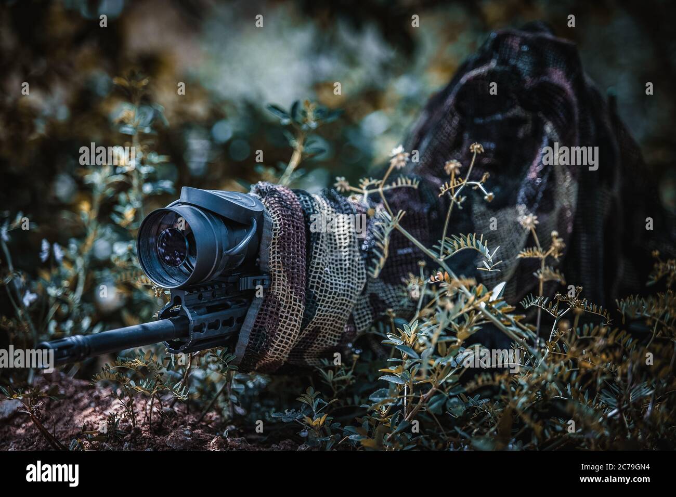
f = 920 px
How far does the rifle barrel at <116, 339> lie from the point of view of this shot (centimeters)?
67.2
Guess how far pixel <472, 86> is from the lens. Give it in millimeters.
966
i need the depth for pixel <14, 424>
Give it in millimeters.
804
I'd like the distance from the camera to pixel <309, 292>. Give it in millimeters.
783
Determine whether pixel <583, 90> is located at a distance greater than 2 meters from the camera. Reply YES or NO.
NO
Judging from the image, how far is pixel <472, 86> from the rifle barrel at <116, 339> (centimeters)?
48.4
